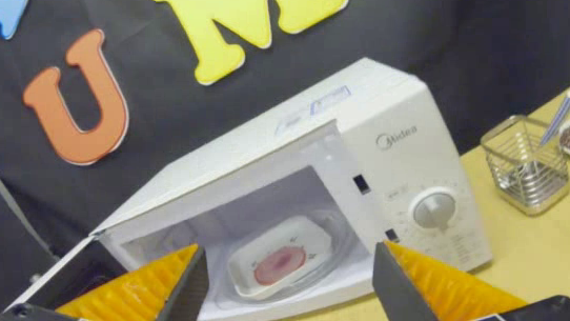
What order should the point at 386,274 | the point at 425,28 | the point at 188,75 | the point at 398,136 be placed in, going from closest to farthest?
the point at 386,274, the point at 398,136, the point at 425,28, the point at 188,75

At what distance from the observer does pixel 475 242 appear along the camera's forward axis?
0.894 feet

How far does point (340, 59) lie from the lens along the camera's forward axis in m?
0.576

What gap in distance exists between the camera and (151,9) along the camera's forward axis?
1.902 feet

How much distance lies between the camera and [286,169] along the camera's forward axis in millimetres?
272

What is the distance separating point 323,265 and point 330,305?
6.2 centimetres

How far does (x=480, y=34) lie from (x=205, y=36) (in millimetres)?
535

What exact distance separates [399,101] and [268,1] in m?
0.460

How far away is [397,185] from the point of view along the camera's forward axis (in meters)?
0.238

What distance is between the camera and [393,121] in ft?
0.718

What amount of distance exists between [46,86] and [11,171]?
30.3 centimetres

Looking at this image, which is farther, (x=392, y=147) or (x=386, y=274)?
(x=392, y=147)

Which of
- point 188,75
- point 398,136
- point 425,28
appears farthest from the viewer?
point 188,75

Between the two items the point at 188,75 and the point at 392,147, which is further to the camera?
the point at 188,75

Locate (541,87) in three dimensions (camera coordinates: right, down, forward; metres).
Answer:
(0.549, -0.151, 0.554)

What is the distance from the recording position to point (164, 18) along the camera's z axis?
1.918 ft

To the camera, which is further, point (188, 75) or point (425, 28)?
point (188, 75)

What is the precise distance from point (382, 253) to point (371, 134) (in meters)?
0.109

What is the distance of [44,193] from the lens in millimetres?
713

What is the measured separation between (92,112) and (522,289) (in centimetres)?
80.7

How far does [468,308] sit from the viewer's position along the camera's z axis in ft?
0.292

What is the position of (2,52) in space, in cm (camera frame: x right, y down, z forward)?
(-73.5, -28.7, 60.4)

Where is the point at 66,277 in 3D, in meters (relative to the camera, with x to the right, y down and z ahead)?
(-0.222, 0.147, 0.280)
